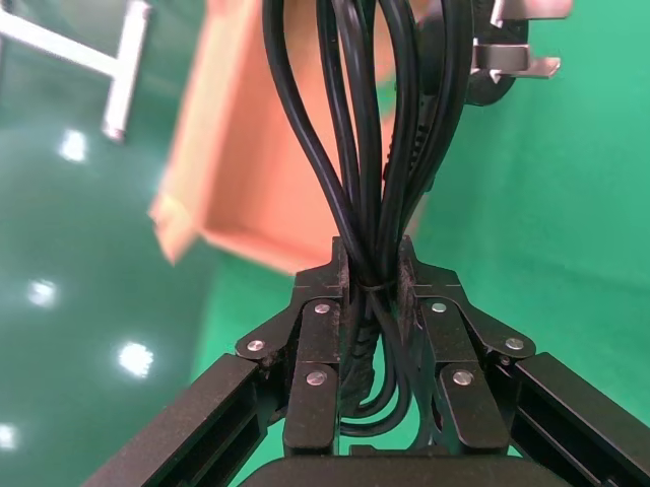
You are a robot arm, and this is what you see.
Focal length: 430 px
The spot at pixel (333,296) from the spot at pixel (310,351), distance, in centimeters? 2.7cm
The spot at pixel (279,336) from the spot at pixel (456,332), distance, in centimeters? 4.4cm
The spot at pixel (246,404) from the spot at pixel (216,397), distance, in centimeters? 1.0cm
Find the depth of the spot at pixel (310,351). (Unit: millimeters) 101mm
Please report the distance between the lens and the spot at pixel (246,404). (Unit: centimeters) 9.7cm
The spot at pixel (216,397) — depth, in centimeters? 9.0cm
